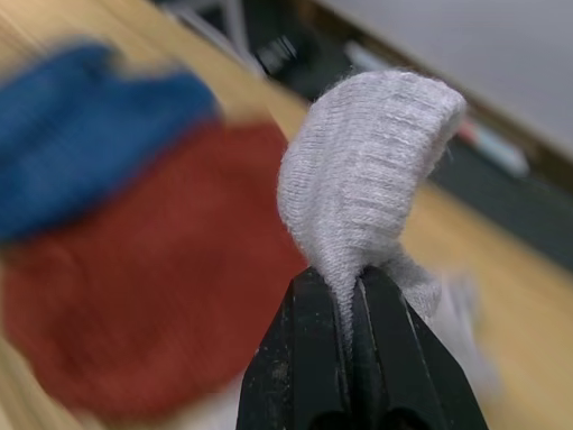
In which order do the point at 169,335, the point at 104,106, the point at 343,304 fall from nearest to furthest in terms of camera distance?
1. the point at 343,304
2. the point at 169,335
3. the point at 104,106

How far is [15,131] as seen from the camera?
0.292 m

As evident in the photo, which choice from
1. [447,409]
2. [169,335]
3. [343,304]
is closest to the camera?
[447,409]

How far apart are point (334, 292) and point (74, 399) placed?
0.532 feet

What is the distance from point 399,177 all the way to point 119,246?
18.8 cm

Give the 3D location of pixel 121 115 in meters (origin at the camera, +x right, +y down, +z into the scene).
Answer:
(-0.108, -0.065, 0.290)

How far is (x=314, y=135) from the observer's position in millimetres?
100

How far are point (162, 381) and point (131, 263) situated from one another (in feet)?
0.214

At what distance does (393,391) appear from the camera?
0.059m

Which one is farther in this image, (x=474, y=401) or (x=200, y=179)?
(x=200, y=179)

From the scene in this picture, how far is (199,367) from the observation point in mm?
193

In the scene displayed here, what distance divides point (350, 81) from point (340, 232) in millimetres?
35

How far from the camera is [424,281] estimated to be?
0.104m

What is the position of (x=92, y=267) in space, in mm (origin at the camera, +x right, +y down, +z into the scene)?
(-100, 27, 226)

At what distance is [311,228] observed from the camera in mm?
92

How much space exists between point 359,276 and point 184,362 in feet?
0.448

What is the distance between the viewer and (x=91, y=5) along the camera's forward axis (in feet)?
1.319

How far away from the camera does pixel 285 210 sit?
101mm

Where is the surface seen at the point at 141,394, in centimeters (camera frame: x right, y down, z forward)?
(-6.3, 7.8, 18.7)

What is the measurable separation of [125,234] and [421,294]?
182 millimetres

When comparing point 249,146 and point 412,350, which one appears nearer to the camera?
point 412,350

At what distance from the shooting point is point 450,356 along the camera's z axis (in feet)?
0.225

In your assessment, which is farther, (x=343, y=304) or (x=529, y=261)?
(x=529, y=261)
